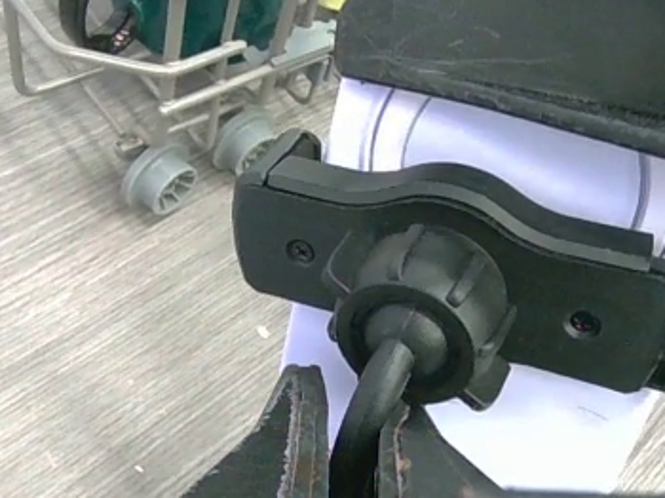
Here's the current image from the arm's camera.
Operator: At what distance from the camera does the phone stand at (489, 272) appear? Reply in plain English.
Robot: From the lens, the phone stand at (489, 272) is about 0.117 m away.
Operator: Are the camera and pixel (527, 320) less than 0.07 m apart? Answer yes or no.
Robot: No.
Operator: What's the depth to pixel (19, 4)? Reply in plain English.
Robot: From the lens, pixel (19, 4) is about 0.264 m away.
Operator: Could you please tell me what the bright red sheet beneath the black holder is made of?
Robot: The sheet is white, not red; it looks like paper.
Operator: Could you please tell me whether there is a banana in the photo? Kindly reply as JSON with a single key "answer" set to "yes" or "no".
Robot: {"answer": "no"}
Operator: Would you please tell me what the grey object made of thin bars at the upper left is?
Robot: A wire rack on wheels
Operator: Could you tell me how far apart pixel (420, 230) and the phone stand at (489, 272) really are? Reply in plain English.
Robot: The vector from pixel (420, 230) to the phone stand at (489, 272) has a length of 0.013 m.
